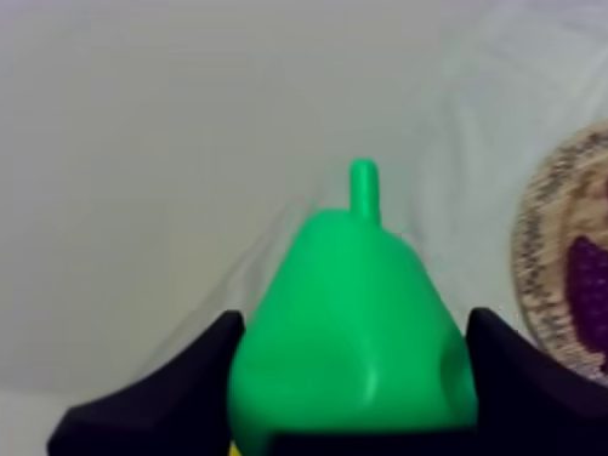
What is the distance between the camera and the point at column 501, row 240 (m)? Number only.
0.496
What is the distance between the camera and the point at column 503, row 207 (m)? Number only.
0.507
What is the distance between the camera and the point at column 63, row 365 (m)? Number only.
0.586
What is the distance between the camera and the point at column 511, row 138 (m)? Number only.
0.529
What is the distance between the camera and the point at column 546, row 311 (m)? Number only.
0.436
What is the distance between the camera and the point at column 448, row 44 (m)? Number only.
0.618
